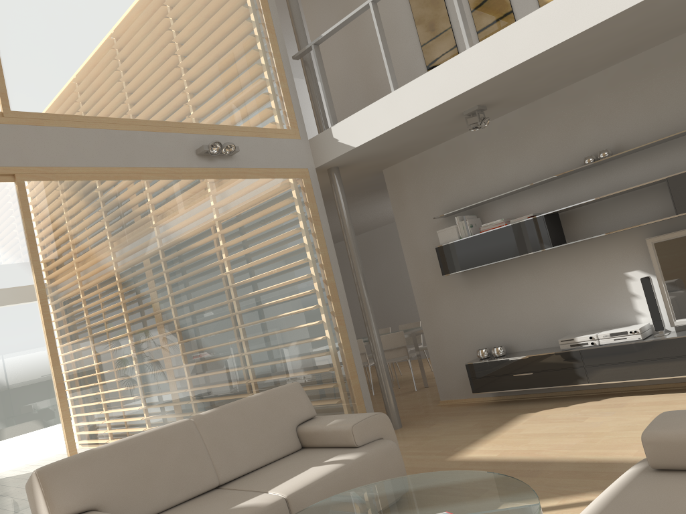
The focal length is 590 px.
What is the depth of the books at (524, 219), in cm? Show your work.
Endpoints: (509, 223), (535, 215)
True size: about 25.1 cm
Apparent size = sqrt((535 - 509)^2 + (223 - 215)^2) = 27 px
Distance = focal length * true size / apparent size = 590 * 25.1 / 27 = 548.5 cm
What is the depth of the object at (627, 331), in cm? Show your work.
Endpoints: (598, 336), (651, 327)
True size: about 44.9 cm
Apparent size = sqrt((651 - 598)^2 + (336 - 327)^2) = 54 px
Distance = focal length * true size / apparent size = 590 * 44.9 / 54 = 490.6 cm
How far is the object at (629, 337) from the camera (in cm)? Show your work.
Endpoints: (600, 344), (653, 332)
True size: about 45.2 cm
Apparent size = sqrt((653 - 600)^2 + (344 - 332)^2) = 54 px
Distance = focal length * true size / apparent size = 590 * 45.2 / 54 = 493.9 cm
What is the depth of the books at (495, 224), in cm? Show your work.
Endpoints: (481, 229), (510, 221)
True size: about 28.7 cm
Apparent size = sqrt((510 - 481)^2 + (229 - 221)^2) = 30 px
Distance = focal length * true size / apparent size = 590 * 28.7 / 30 = 564.4 cm
